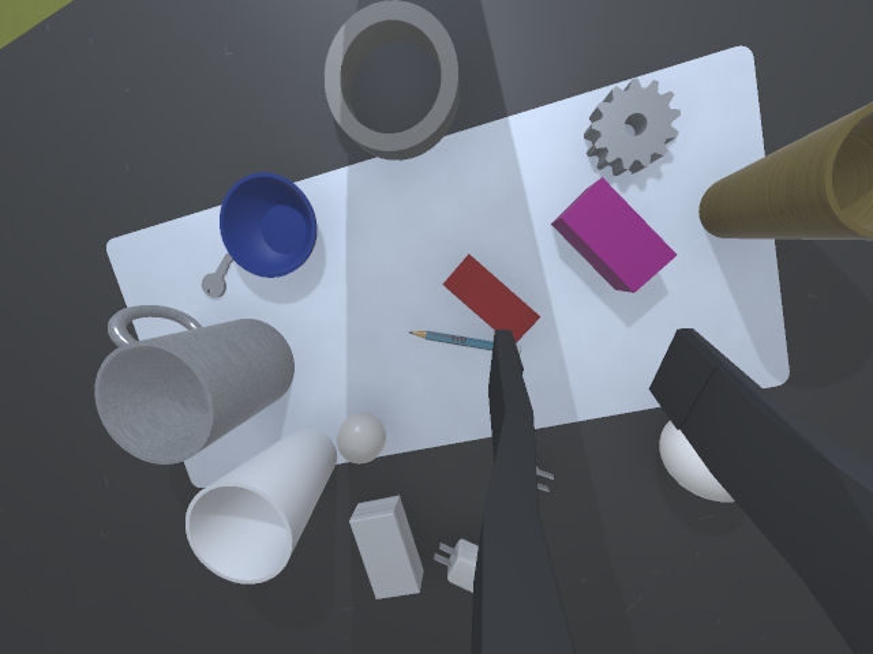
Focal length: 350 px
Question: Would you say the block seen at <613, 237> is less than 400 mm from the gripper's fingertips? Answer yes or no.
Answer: yes

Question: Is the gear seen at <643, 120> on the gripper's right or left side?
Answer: right

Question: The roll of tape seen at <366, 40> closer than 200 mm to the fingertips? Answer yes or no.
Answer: no

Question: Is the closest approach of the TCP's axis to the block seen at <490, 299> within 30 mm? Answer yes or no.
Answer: no

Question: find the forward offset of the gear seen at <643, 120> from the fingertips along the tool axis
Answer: 210 mm

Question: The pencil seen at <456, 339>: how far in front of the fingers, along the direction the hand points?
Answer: 160 mm

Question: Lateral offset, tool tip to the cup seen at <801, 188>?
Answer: right 140 mm

